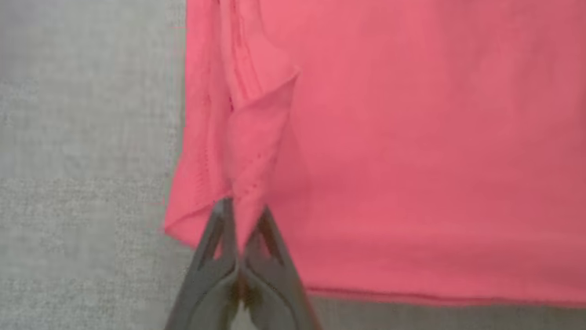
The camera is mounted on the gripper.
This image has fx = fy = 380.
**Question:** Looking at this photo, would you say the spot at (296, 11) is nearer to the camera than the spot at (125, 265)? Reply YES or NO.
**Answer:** NO

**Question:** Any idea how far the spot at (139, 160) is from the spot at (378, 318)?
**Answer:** 131 mm

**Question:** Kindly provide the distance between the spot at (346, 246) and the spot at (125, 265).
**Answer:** 95 mm

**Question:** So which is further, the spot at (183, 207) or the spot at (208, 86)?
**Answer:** The spot at (208, 86)

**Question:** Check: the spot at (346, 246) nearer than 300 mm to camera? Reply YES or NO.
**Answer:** YES

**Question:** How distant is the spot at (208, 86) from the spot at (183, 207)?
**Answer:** 60 mm

